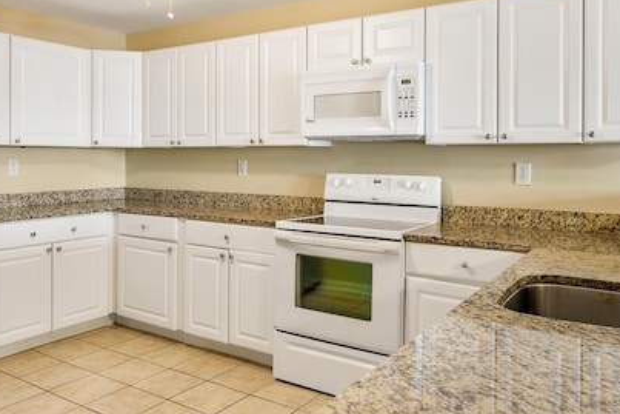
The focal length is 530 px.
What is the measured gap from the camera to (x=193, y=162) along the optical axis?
4.23 metres

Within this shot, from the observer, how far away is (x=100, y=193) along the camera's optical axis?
4.41 m

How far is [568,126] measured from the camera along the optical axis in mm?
2612

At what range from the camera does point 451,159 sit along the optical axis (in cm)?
318

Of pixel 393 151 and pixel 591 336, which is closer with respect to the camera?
pixel 591 336

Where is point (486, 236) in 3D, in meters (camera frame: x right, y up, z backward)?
(0.85, -0.14, -2.67)

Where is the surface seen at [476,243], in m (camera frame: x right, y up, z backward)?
(0.76, -0.16, -2.52)

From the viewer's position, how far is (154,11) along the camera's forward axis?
3.87m

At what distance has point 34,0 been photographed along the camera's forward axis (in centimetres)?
352

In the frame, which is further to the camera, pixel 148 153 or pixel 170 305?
pixel 148 153

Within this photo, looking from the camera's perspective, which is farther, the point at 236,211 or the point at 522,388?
the point at 236,211

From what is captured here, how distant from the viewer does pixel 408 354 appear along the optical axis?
1.05 meters

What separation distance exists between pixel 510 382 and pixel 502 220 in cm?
224

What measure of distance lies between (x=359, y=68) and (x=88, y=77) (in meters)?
2.16

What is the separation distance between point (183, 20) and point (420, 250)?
8.98 feet

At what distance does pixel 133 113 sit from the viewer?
4.06 metres

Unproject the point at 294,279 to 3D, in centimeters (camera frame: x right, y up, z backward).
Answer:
(-9, -40, -304)

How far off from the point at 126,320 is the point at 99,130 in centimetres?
146

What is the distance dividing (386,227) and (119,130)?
230 centimetres

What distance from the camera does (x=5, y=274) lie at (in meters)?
3.22

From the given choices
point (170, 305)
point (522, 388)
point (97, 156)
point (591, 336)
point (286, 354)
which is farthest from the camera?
point (97, 156)

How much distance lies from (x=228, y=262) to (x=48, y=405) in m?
1.25

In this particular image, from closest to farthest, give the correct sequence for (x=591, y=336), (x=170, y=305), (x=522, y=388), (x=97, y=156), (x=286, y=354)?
(x=522, y=388)
(x=591, y=336)
(x=286, y=354)
(x=170, y=305)
(x=97, y=156)
